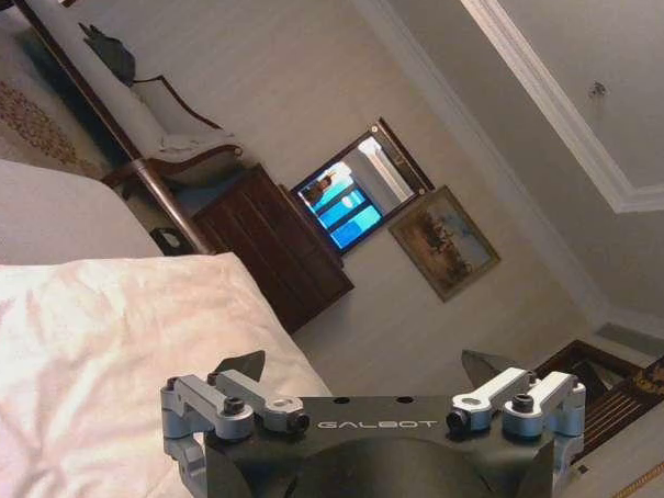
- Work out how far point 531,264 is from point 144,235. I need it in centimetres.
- 313 cm.
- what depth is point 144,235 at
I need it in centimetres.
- 163 cm.
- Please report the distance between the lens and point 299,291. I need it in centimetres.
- 318 cm.
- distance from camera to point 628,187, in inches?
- 102 in.
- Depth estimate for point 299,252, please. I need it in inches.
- 125 in.
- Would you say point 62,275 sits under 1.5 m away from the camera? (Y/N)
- Y.
